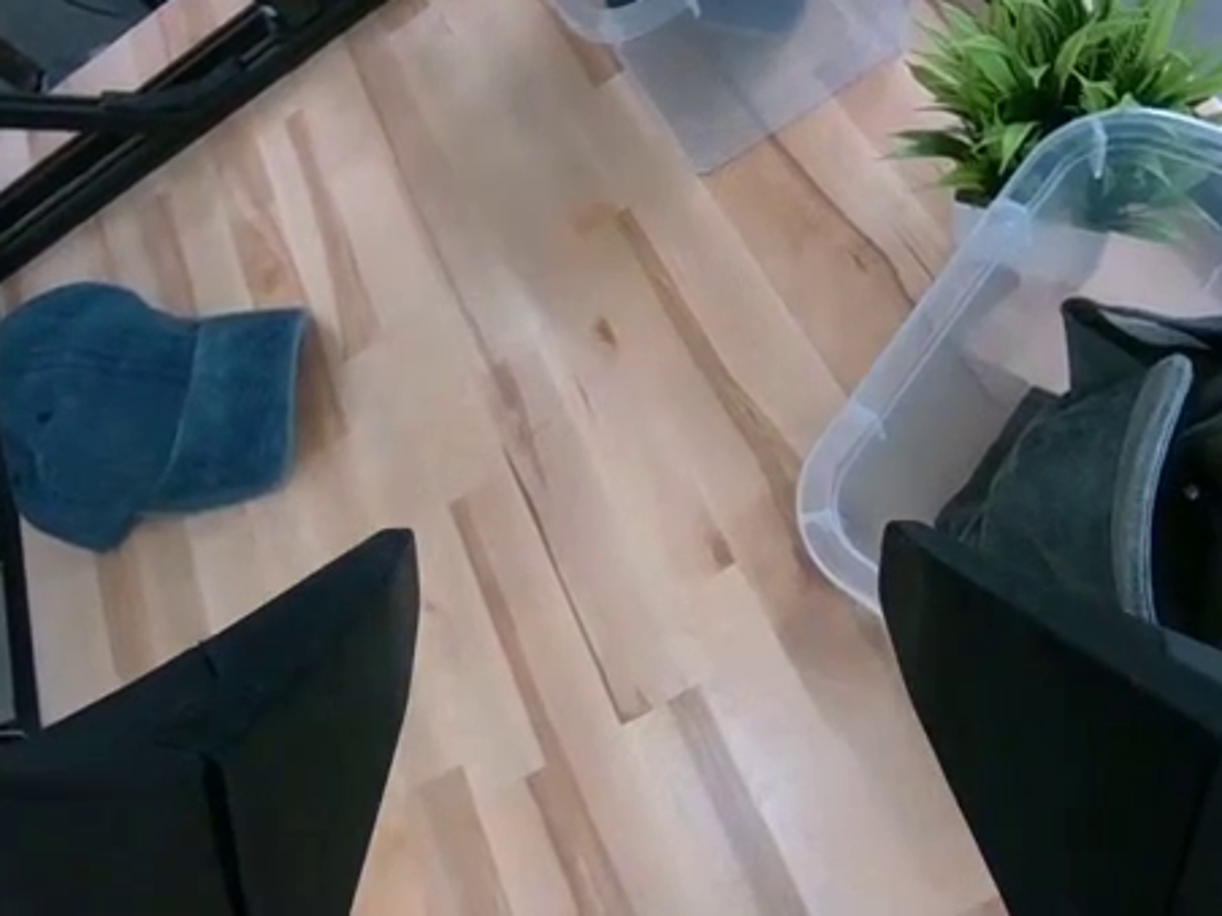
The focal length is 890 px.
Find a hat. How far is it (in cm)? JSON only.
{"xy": [139, 391], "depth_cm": 54.1}
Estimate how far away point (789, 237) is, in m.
0.496
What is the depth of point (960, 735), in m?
0.096
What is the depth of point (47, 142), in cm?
77.7
